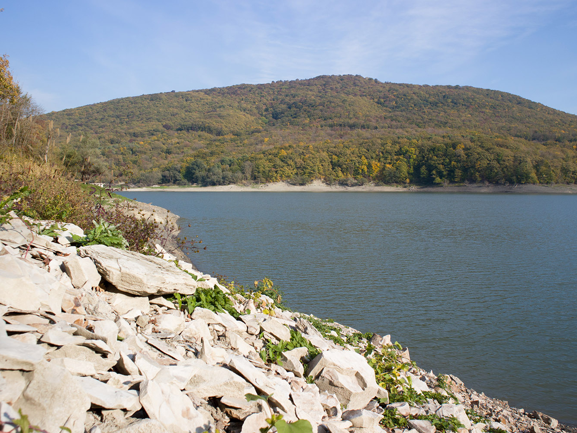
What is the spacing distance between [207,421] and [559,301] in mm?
12948

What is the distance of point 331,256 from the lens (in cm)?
1688

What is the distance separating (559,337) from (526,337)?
0.94 metres

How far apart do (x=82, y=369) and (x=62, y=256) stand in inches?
100

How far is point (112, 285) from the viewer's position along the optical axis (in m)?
4.55

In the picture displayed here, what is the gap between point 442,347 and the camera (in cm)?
828

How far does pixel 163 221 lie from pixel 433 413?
19.7 metres

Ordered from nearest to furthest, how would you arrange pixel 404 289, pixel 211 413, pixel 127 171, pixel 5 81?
pixel 211 413 < pixel 127 171 < pixel 404 289 < pixel 5 81

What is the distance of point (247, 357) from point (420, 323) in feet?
22.5

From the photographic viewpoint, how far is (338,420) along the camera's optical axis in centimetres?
344

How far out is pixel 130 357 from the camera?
116 inches

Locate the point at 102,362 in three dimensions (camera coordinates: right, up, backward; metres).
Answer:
(-1.39, -1.10, -2.74)

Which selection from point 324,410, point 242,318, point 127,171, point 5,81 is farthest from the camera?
point 5,81

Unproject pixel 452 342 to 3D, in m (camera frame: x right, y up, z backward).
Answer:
(3.87, -2.98, -8.53)

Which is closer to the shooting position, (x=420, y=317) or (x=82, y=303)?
(x=82, y=303)

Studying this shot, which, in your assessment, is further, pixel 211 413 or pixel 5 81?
pixel 5 81

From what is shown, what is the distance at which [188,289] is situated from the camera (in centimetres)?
487

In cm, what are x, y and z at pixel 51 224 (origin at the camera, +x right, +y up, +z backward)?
(-346, -13, -535)

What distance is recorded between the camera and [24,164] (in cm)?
879

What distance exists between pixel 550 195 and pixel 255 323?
84491mm

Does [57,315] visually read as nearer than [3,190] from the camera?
Yes

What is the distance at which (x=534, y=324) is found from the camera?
9.77 meters

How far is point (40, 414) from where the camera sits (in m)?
2.03
